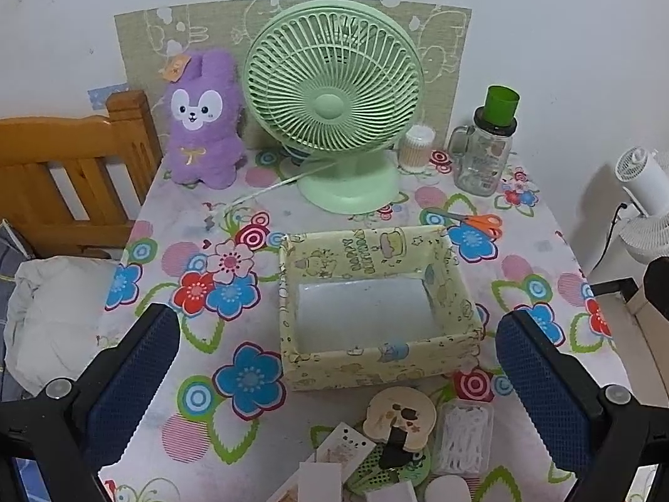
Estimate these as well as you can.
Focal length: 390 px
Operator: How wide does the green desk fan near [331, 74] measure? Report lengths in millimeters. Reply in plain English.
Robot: The physical width of the green desk fan near [331, 74] comes out to 213 millimeters.
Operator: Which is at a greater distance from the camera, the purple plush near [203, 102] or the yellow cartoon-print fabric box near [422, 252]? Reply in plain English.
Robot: Between the yellow cartoon-print fabric box near [422, 252] and the purple plush near [203, 102], the one that lies farther from the camera is the purple plush.
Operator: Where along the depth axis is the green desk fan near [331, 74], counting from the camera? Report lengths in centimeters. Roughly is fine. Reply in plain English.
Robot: From the lens, the green desk fan near [331, 74] is about 40 centimeters away.
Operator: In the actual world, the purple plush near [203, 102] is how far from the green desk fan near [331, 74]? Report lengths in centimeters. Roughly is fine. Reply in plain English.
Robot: The real-world distance between the purple plush near [203, 102] and the green desk fan near [331, 74] is approximately 26 centimeters.
